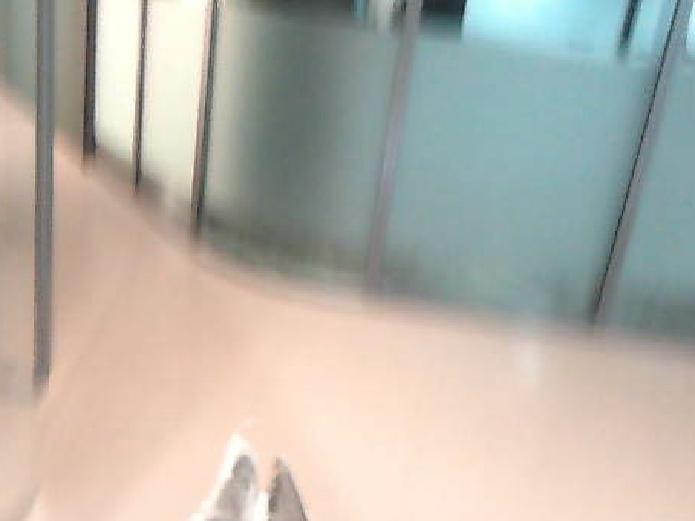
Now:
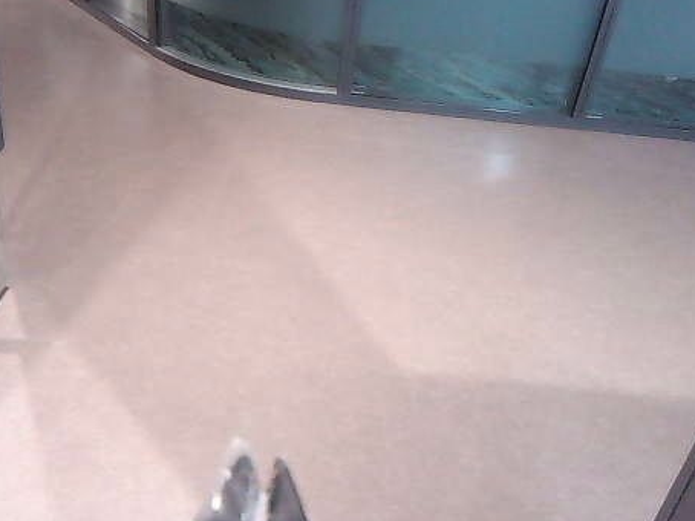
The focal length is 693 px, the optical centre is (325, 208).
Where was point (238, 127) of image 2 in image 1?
[267, 328]
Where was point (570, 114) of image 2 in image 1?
[591, 320]
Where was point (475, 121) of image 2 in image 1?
[497, 325]
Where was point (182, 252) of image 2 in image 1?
[206, 470]
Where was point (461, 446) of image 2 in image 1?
out of view
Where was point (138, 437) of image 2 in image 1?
out of view
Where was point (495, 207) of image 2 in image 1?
[516, 426]
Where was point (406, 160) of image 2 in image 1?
[428, 368]
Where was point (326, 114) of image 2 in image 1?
[353, 313]
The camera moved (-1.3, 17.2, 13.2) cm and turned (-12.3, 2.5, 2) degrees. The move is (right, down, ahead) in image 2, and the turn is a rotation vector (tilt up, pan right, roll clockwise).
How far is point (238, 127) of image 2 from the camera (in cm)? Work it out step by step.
In image 1: (267, 328)
Lens distortion: small
Without the rotation = (267, 328) rotated by (12.3, -2.5, -2) degrees = (239, 181)
Parallax in y = 181 − 127 = 54 px
Pixels from centre = 181 − 208 = -27 px
Depth = (focal length × move down − pixels from centre × move ahead) ÷ parallax = (693 × 17.2 − (-27) × 13.2) ÷ 54 = (11919.6 − (-356.4)) ÷ 54 = 12276 ÷ 54 = 227.3 cm
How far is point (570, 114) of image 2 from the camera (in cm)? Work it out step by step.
In image 1: (591, 320)
Lens distortion: small
Without the rotation = (591, 320) rotated by (12.3, -2.5, -2) degrees = (555, 161)
Parallax in y = 161 − 114 = 47 px
Pixels from centre = 161 − 208 = -47 px
Depth = (focal length × move down − pixels from centre × move ahead) ÷ parallax = (693 × 17.2 − (-47) × 13.2) ÷ 47 = (11919.6 − (-620.4)) ÷ 47 = 12540 ÷ 47 = 266.8 cm
